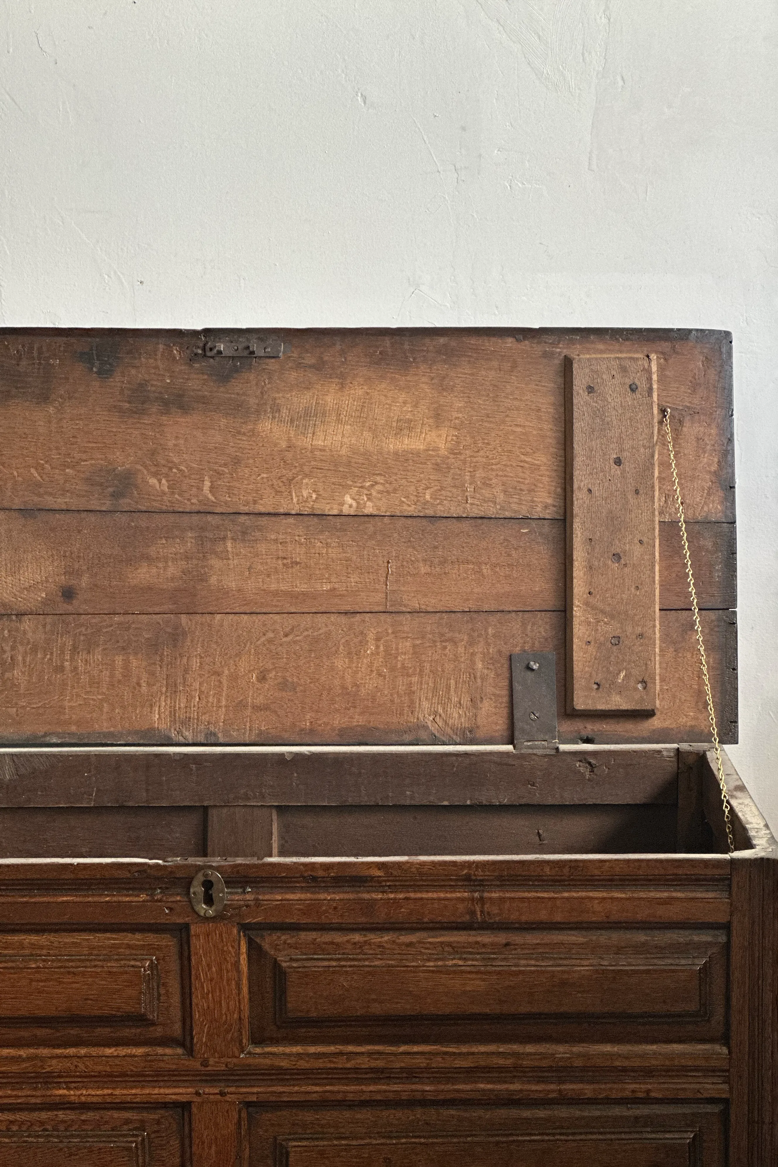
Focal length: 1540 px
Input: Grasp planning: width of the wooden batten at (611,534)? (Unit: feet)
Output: The wooden batten at (611,534): about 0.4 feet.
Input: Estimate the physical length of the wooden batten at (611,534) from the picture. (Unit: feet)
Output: That's around 1.5 feet.
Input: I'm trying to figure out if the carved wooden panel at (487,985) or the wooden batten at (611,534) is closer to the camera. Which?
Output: It looks like the carved wooden panel is nearer.
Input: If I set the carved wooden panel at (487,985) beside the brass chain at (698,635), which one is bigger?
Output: Going with the brass chain.
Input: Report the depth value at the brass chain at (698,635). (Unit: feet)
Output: It's roughly 6.4 feet from the lens.
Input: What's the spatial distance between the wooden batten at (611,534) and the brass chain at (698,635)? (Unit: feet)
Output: It's about 0.5 feet.
